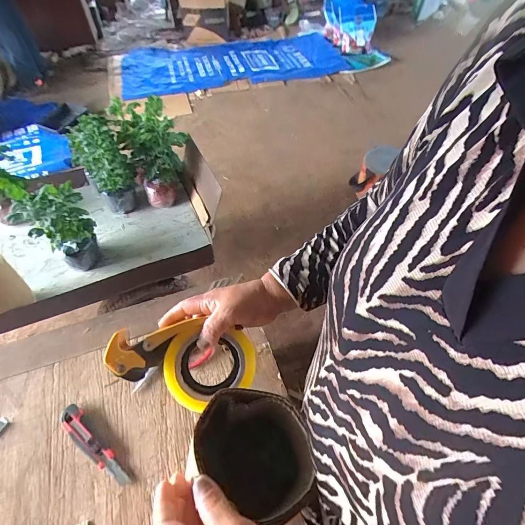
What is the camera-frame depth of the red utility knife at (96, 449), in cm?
61.1
